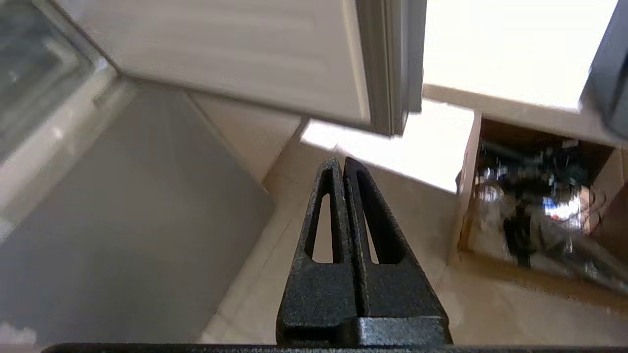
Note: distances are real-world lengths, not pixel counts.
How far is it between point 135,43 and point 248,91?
200mm

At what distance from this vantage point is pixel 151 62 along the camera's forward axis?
0.527 m

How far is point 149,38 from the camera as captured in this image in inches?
18.31

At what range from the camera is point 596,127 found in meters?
0.345

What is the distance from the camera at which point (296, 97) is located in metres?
0.432

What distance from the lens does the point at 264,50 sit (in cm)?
37.4

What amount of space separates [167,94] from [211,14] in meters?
0.410

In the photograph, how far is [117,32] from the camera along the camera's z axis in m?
0.493

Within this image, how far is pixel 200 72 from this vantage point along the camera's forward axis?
1.589 feet

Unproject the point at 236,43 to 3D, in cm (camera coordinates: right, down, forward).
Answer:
(-9.6, -16.1, 38.5)

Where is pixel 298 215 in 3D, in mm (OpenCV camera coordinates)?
(-70, 156, 1273)

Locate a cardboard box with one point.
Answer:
[539, 206]

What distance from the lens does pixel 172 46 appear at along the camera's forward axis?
0.456m

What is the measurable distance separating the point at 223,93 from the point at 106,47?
23.8 centimetres
